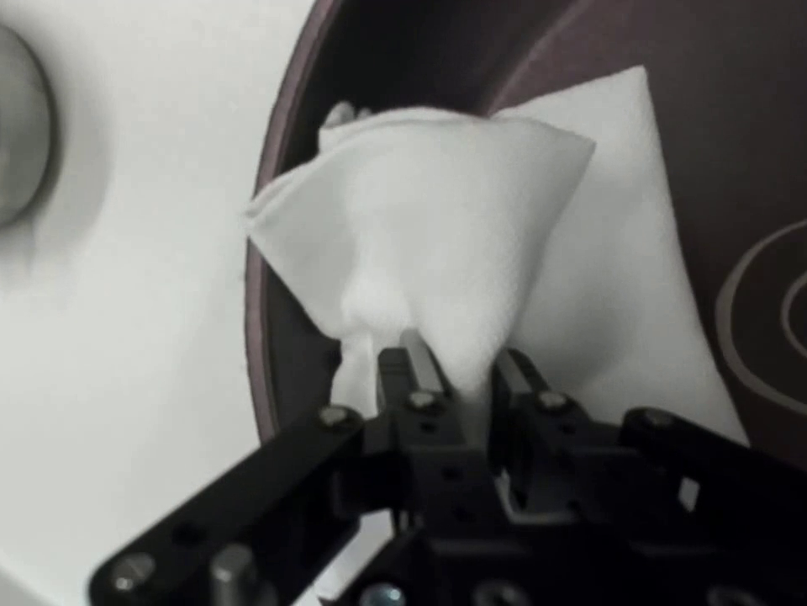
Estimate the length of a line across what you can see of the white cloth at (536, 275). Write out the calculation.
Actual size ≈ 9.8 cm
Opposite edges: (304, 306), (681, 256)
Size in pixels = √((681 − 304)² + (306 − 256)²) = 380 px
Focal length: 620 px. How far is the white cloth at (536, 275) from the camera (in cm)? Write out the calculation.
Distance from the camera = focal length × actual size / size in pixels = 620 × 9.8 / 380 = 16.0 cm
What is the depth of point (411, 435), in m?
0.114
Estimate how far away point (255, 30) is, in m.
0.220
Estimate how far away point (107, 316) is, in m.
0.261
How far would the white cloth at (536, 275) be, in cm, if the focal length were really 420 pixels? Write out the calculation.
Distance from the camera = focal length × actual size / size in pixels = 420 × 9.8 / 380 = 10.8 cm
